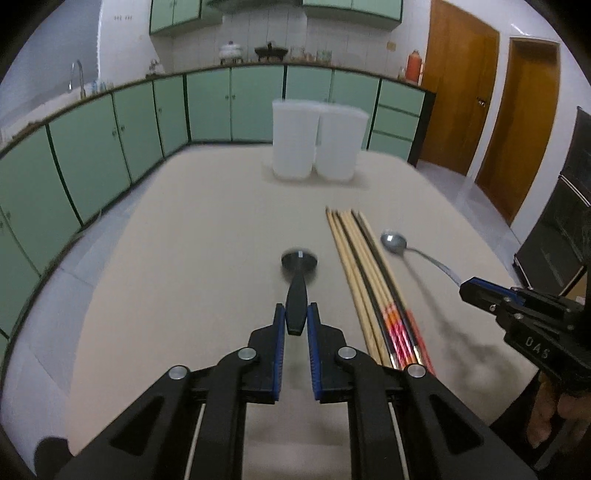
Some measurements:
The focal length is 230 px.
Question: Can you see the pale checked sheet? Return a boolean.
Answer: false

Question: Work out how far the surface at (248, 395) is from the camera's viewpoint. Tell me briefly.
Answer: Around 6.4 cm.

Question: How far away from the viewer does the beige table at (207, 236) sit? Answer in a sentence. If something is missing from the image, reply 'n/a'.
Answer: I'd say 25.6 cm.

